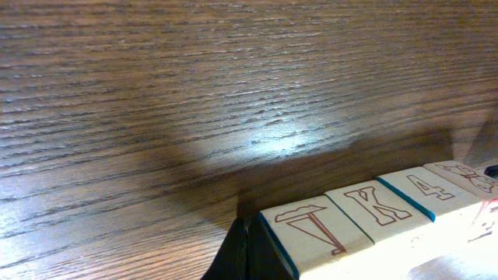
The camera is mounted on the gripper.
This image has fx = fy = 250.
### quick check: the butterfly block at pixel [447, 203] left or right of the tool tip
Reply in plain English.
With respect to the fingers, the butterfly block at pixel [447, 203] is located on the right.

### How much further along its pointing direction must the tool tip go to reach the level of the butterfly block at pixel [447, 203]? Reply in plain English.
Along the gripper's pointing direction, the butterfly block at pixel [447, 203] lies ahead of the fingertips by 0.9 cm.

